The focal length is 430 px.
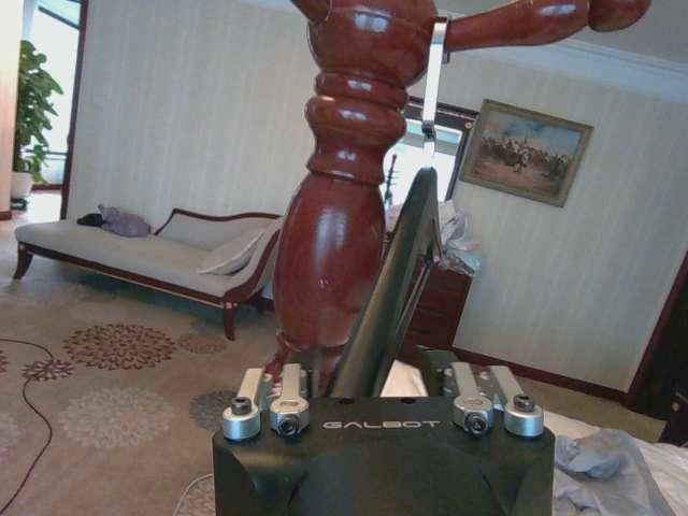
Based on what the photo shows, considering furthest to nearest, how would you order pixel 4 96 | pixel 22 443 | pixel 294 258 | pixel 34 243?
pixel 4 96 > pixel 34 243 > pixel 22 443 > pixel 294 258

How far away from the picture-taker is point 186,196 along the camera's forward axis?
3.409 meters

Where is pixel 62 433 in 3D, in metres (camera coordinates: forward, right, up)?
(1.669, -1.127, -0.677)

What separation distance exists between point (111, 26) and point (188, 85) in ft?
2.408

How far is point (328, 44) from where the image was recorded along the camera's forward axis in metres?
0.280

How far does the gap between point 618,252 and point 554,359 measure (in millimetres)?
968

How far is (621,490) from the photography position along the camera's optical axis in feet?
3.275

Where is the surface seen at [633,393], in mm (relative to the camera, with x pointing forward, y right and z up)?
(3258, 2226, -1012)

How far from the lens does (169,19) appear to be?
317.0cm

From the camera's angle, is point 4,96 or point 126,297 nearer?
point 126,297

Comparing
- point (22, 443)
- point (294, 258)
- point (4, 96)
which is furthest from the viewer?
point (4, 96)

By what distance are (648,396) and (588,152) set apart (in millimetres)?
1909

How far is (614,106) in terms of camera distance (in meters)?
3.015

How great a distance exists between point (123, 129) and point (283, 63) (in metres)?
1.390

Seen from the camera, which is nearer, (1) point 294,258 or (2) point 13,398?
(1) point 294,258

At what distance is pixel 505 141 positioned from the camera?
3.116 meters

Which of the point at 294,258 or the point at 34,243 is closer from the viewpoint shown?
the point at 294,258

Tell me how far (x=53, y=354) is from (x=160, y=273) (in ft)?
2.568

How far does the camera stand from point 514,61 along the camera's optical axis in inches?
118.79

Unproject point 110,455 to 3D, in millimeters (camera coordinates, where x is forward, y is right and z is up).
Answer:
(1626, -914, -743)

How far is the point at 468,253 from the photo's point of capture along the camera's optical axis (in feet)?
9.330

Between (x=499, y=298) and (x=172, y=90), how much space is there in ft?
9.926

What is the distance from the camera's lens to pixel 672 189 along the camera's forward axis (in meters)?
3.082
